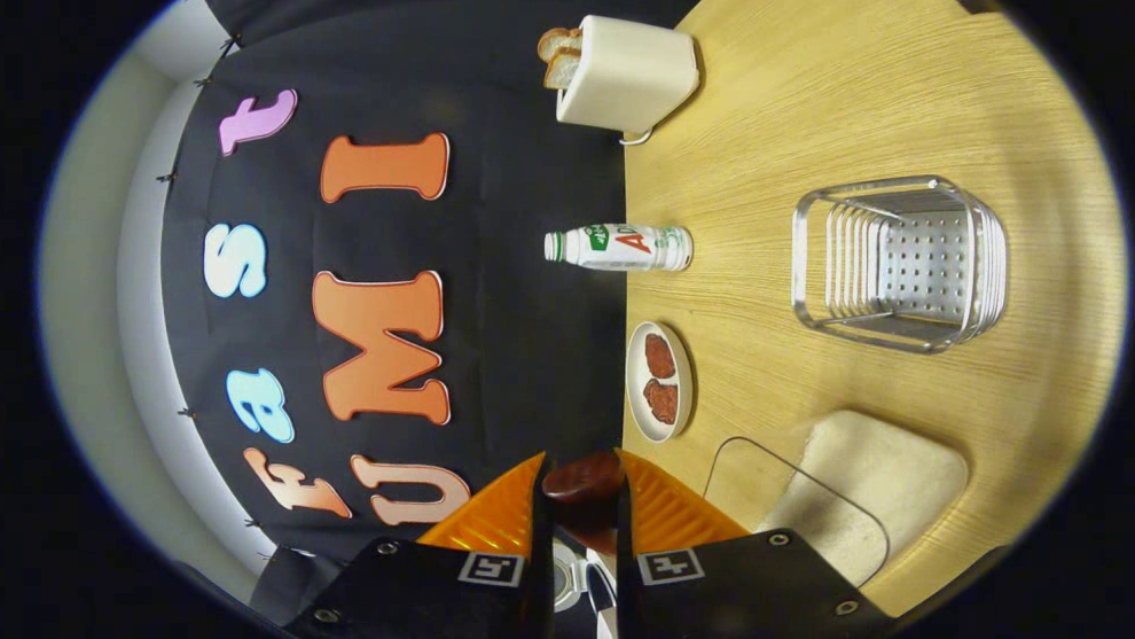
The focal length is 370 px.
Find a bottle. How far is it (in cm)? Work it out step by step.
Position in the image: (621, 247)
Opposite edges: (545, 247), (691, 247)
Apparent size = 691 - 545 = 146 px
Physical size: about 17.2 cm
Distance from the camera = focal length * physical size / apparent size = 370 * 17.2 / 146 = 43.6 cm
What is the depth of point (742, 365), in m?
0.350
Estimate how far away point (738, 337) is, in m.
0.356
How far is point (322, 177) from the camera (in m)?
0.691
